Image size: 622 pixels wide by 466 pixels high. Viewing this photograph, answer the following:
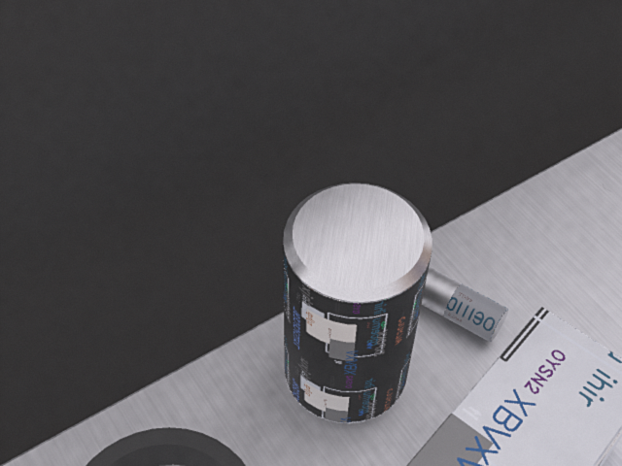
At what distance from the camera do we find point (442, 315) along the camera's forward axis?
0.534 metres

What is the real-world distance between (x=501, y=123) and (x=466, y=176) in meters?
0.057

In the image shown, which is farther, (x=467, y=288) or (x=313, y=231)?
(x=467, y=288)

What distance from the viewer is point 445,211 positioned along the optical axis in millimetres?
857

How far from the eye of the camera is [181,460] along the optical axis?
1.580 ft

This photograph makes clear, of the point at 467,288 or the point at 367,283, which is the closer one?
the point at 367,283

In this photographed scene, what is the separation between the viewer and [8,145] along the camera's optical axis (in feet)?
1.677

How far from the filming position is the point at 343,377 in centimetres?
45.9

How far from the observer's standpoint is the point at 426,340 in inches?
21.00

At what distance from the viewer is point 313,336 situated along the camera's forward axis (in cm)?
44.0

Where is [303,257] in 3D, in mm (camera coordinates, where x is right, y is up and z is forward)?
(-3, -11, 416)

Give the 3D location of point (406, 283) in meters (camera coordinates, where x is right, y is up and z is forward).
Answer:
(0.041, -0.022, 0.411)

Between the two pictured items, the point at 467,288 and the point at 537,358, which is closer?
the point at 537,358

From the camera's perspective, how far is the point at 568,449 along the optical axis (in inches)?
16.43

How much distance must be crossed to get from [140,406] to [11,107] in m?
0.169

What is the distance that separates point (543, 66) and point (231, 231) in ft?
0.962

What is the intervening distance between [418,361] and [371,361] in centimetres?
8.2
